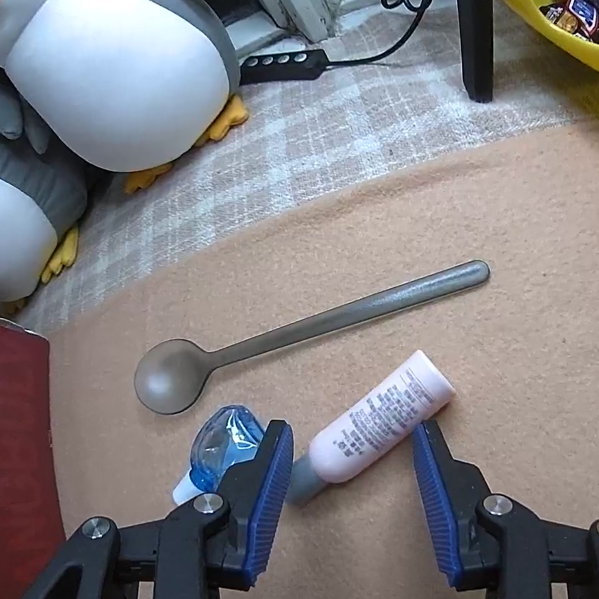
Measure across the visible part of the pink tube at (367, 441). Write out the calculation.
True size ~ 1.9 cm
Endpoints: (344, 413), (381, 457)
Apparent size = sqrt((381 - 344)**2 + (457 - 413)**2) = 57 px
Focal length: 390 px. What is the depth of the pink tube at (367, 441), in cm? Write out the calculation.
Depth = focal length * true size / apparent size = 390 * 1.9 / 57 = 13.0 cm
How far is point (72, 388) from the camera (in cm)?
20.7
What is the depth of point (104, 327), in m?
0.206
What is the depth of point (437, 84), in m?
0.172
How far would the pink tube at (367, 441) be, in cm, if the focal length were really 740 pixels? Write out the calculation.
Depth = focal length * true size / apparent size = 740 * 1.9 / 57 = 24.7 cm
